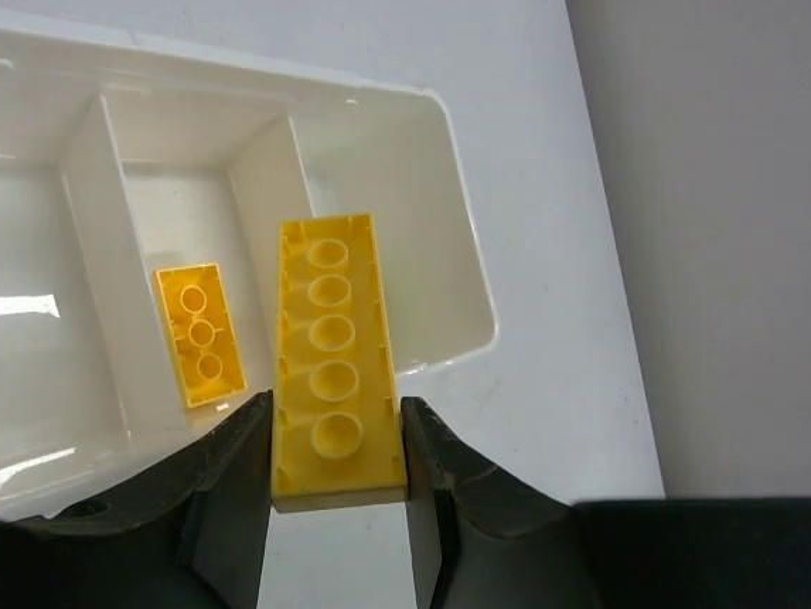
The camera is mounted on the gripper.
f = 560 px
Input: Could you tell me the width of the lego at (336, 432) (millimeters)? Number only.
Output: 30
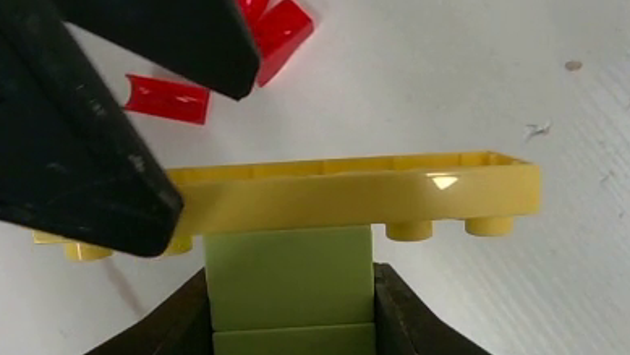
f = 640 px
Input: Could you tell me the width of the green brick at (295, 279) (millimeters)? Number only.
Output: 18
